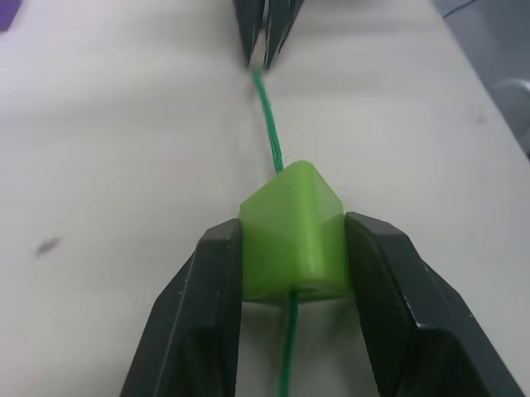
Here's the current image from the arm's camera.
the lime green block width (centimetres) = 3
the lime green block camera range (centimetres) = 8
